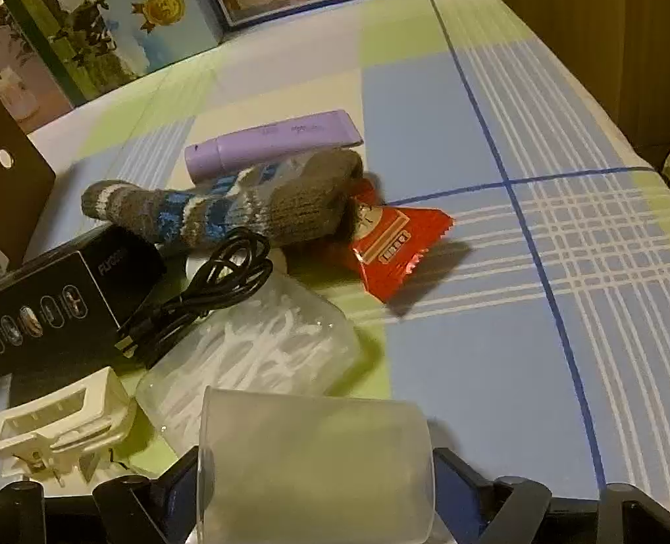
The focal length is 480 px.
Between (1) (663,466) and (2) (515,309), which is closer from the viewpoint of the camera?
(1) (663,466)

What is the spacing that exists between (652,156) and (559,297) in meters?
0.78

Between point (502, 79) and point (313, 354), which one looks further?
point (502, 79)

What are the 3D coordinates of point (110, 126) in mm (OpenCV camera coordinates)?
(-227, -156, 456)

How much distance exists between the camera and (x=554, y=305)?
199mm

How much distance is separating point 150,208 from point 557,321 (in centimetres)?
19.6

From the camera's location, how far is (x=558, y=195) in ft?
0.79

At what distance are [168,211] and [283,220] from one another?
6.2cm

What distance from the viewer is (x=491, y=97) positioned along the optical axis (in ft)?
1.02

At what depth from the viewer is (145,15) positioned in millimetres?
464

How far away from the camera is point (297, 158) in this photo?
0.897 ft

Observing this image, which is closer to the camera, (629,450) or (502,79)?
(629,450)

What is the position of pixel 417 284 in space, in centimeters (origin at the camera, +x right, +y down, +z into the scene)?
(3.8, 0.5, 22.6)

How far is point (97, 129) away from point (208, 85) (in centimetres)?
13.5

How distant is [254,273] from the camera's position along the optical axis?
0.670ft

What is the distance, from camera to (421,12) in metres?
0.43

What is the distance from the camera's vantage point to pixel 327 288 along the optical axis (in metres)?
0.24
